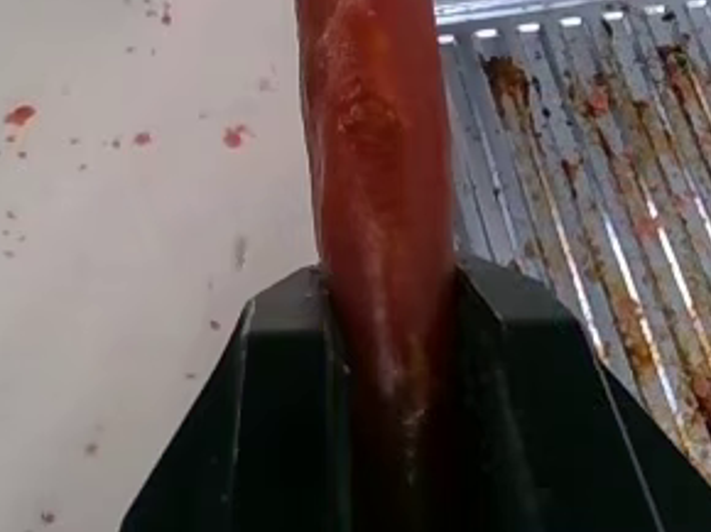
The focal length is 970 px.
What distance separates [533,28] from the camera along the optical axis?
0.895 ft

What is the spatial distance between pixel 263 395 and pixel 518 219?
183mm

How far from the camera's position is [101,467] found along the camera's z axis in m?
0.223

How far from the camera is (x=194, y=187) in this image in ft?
0.834

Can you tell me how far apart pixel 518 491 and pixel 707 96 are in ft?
0.741

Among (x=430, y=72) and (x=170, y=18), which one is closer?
(x=430, y=72)

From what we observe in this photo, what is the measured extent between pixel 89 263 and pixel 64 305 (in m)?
0.012

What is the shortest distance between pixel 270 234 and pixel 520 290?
16.7cm

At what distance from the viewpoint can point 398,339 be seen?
85mm

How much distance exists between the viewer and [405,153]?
0.092m

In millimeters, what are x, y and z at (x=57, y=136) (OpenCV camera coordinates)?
(-81, -35, 261)

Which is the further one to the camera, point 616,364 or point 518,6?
point 518,6

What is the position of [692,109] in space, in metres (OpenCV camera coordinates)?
(0.091, -0.043, 0.263)

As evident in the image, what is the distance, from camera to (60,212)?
0.823 ft

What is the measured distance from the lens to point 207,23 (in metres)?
0.278

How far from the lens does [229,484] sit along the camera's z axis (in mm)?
65

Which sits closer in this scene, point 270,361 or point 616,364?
point 270,361

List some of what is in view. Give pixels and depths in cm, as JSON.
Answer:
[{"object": "sausage", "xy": [373, 165], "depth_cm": 9.2}]
